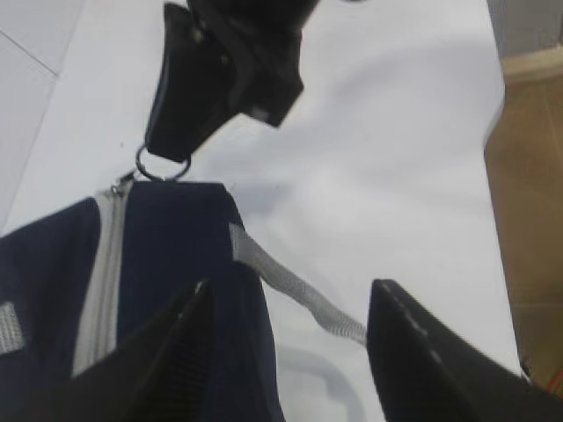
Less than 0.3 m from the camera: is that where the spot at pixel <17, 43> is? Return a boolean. False
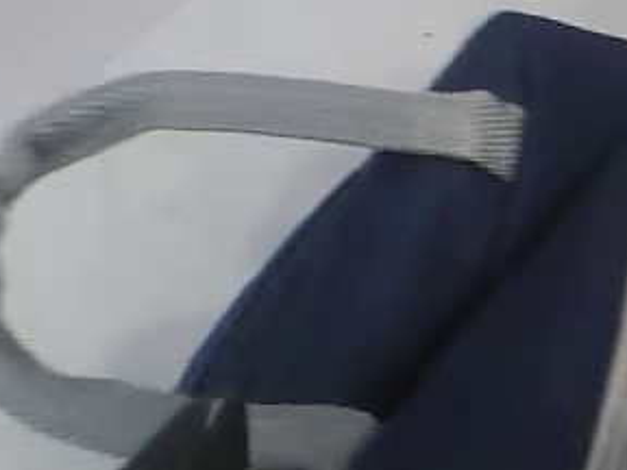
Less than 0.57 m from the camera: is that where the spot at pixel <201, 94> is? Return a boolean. True
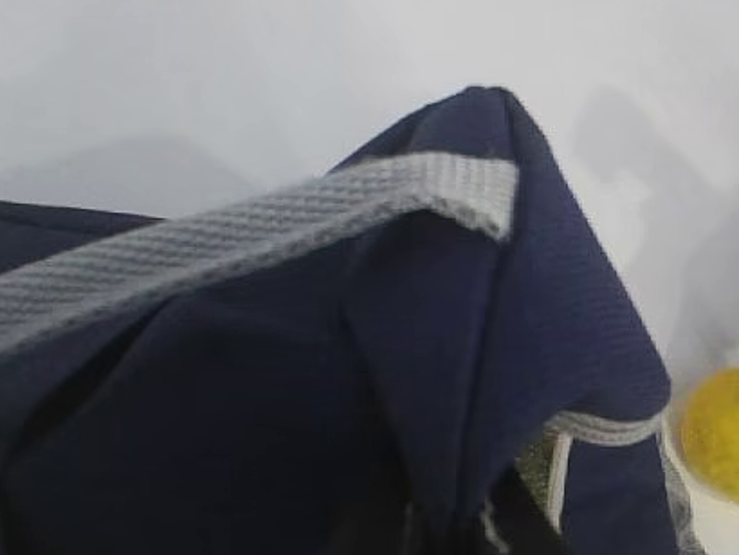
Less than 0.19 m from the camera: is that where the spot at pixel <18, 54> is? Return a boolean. False
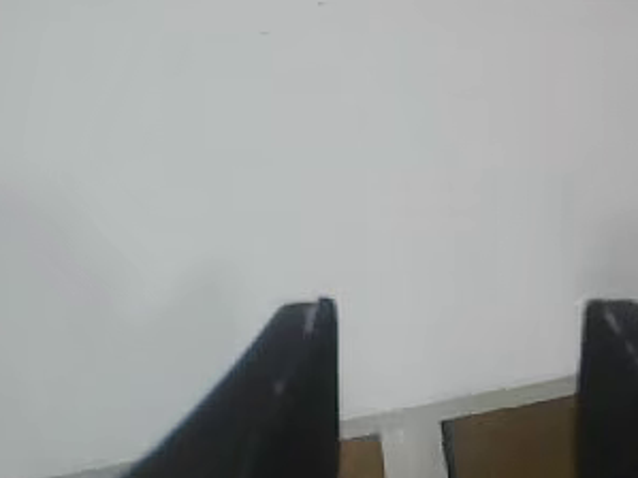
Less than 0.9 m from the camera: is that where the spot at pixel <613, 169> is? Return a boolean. True
